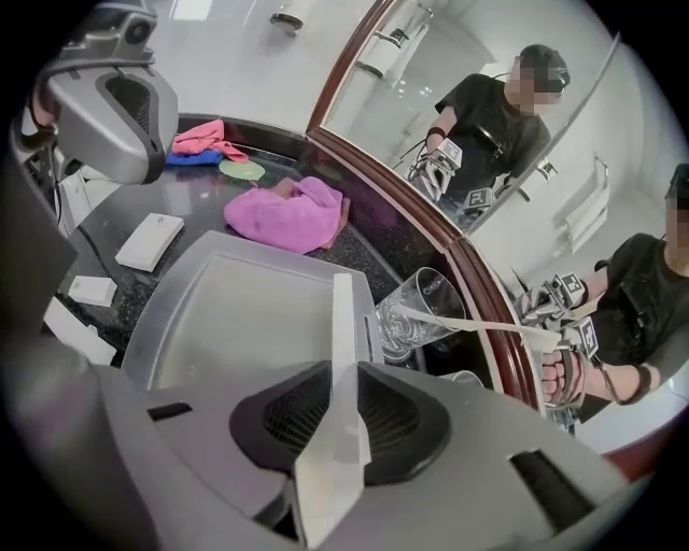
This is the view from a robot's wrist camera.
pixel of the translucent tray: [241, 313]
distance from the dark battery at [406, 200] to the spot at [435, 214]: Not found
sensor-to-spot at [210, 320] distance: 99 mm
